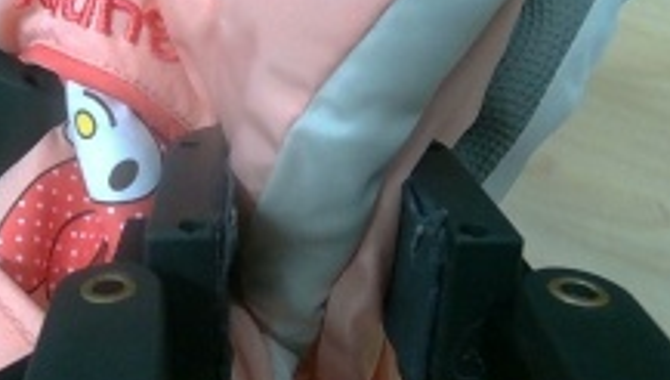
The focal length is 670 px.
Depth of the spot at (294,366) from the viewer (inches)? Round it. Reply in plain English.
The spot at (294,366) is at a depth of 4 inches.
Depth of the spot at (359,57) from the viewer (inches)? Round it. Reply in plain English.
The spot at (359,57) is at a depth of 3 inches.
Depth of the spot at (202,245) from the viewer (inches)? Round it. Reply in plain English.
The spot at (202,245) is at a depth of 3 inches.
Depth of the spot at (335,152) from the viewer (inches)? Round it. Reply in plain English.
The spot at (335,152) is at a depth of 3 inches.
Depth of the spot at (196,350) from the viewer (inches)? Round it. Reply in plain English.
The spot at (196,350) is at a depth of 3 inches.
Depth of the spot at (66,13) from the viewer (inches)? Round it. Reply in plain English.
The spot at (66,13) is at a depth of 4 inches.
